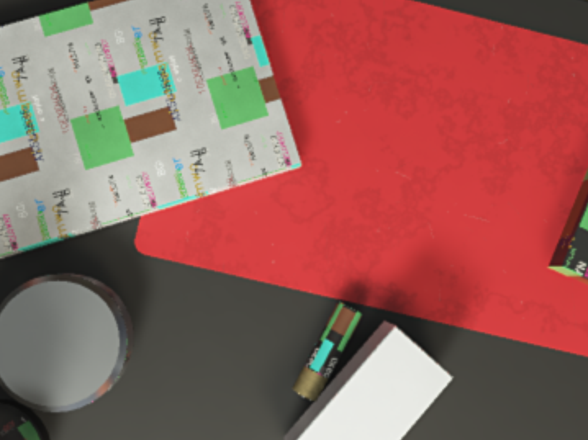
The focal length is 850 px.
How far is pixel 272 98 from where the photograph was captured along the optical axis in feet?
1.85

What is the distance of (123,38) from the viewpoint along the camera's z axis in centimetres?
56.5

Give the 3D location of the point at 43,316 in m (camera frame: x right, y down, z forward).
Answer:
(-0.154, 0.060, 0.536)

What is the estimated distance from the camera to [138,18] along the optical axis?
0.57m

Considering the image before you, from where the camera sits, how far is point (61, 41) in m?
0.56

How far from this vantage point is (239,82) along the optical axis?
0.56 m

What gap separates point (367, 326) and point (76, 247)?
7.93 inches

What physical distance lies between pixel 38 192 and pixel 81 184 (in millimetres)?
27

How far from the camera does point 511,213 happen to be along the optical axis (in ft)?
1.91

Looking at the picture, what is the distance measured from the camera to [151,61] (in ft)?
1.85

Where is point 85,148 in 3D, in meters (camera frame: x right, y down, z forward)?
(-0.135, -0.047, 0.560)

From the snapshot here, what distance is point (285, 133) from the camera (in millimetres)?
564

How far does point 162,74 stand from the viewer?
564 mm

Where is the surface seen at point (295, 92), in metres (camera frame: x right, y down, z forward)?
(0.001, -0.088, 0.583)
